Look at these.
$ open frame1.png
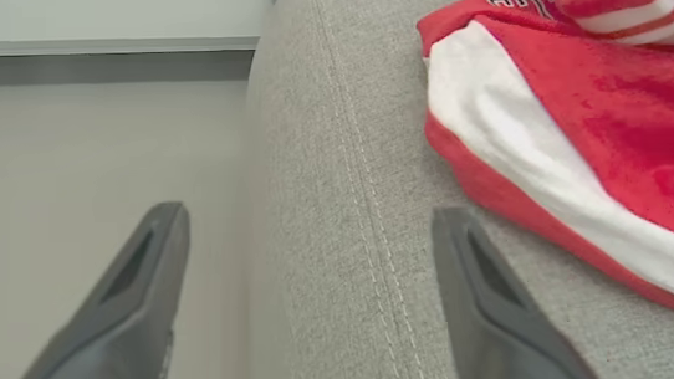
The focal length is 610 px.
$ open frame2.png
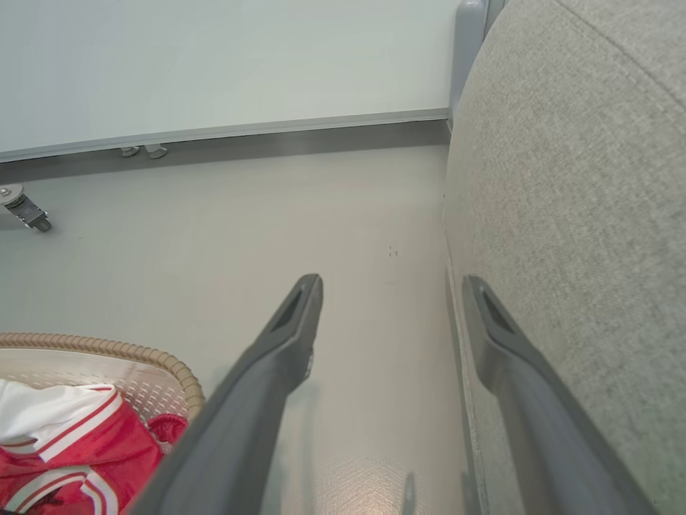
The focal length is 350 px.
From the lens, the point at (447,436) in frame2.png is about thirty-three centimetres away.
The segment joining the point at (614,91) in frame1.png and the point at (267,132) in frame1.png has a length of twenty centimetres.
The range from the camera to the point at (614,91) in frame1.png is twenty-one centimetres.
